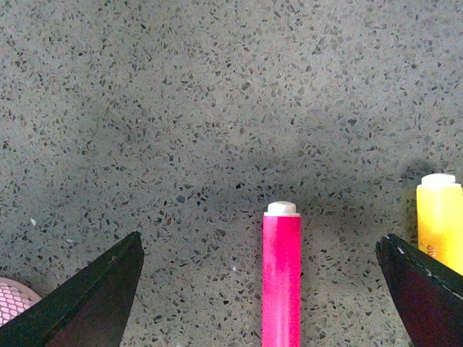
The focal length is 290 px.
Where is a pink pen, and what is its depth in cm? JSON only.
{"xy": [281, 282], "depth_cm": 11.0}
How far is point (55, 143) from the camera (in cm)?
13.6
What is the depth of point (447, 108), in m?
0.12
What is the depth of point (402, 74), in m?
0.12
